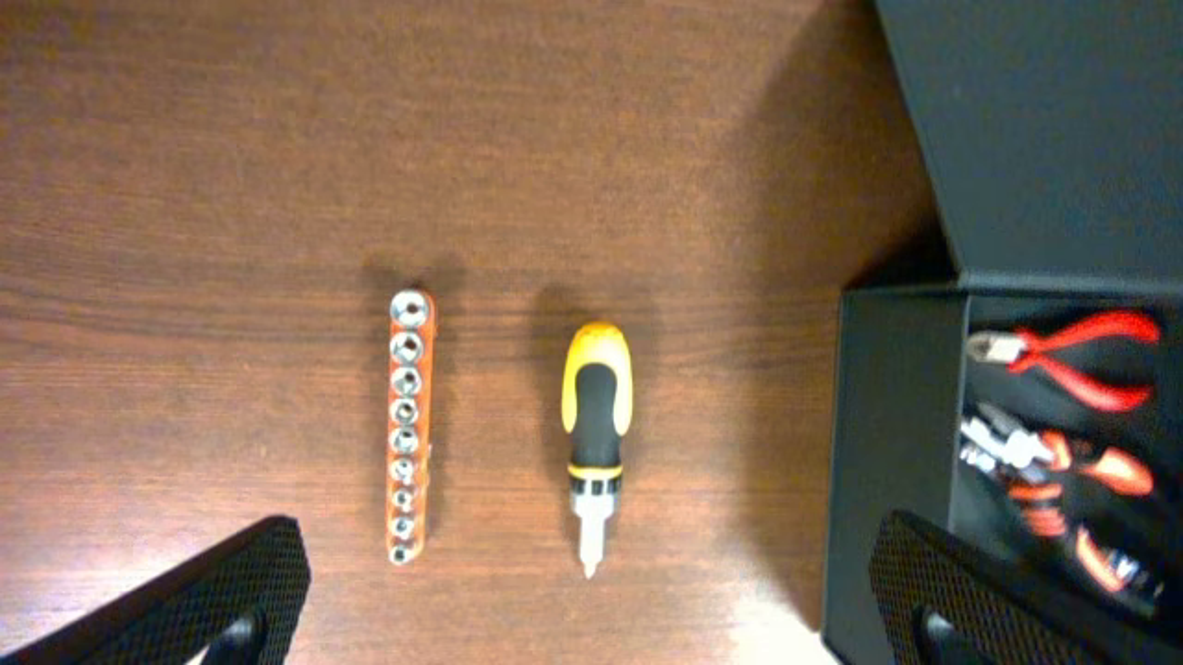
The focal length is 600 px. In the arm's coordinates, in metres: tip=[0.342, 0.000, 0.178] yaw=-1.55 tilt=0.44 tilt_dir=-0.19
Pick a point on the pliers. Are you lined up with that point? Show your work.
Pliers: pixel (1017, 348)
Going straight down, the gripper lands at: (551, 395)
Offset right in the image ≈ 0.234 m
Offset up in the image ≈ 0.025 m
Image right, in the arm's axes = (cos(yaw), sin(yaw)) = (cos(-1.55), sin(-1.55)) = (0.021, -1.000)
Image up, in the arm's axes = (-sin(yaw), cos(yaw)) = (1.000, 0.021)
Move = offset right × image right + offset up × image up = 0.234 × (0.021, -1.000) + 0.025 × (1.000, 0.021) = (0.030, -0.233) m
New position = tip + move = (0.342, 0.000) + (0.030, -0.233) = (0.372, -0.233) m
Distance to move = √(0.030² + (-0.233)²) = 0.235 m
Lined up (within 0.02 m)? 0.235 ≥ 0.02, so no
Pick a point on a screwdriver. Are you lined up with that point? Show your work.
Screwdriver: pixel (597, 375)
Going straight down, the gripper lands at: (551, 395)
Offset right in the image ≈ 0.019 m
Offset up in the image ≈ 0.013 m
Image right, in the arm's axes = (cos(yaw), sin(yaw)) = (cos(-1.55), sin(-1.55)) = (0.021, -1.000)
Image up, in the arm's axes = (-sin(yaw), cos(yaw)) = (1.000, 0.021)
Move = offset right × image right + offset up × image up = 0.019 × (0.021, -1.000) + 0.013 × (1.000, 0.021) = (0.013, -0.019) m
New position = tip + move = (0.342, 0.000) + (0.013, -0.019) = (0.355, -0.019) m
Distance to move = √(0.013² + (-0.019)²) = 0.023 m
Lined up (within 0.02 m)? 0.023 ≥ 0.02, so no
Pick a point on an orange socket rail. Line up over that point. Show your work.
Orange socket rail: pixel (413, 305)
Going straight down, the gripper lands at: (551, 395)
Offset right in the image ≈ -0.060 m
Offset up in the image ≈ 0.041 m
Image right, in the arm's axes = (cos(yaw), sin(yaw)) = (cos(-1.55), sin(-1.55)) = (0.021, -1.000)
Image up, in the arm's axes = (-sin(yaw), cos(yaw)) = (1.000, 0.021)
Move = offset right × image right + offset up × image up = -0.060 × (0.021, -1.000) + 0.041 × (1.000, 0.021) = (0.040, 0.061) m
New position = tip + move = (0.342, 0.000) + (0.040, 0.061) = (0.382, 0.061) m
Distance to move = √(0.040² + 0.061²) = 0.073 m
Lined up before the move (within 0.02 m)? 0.073 ≥ 0.02, so no
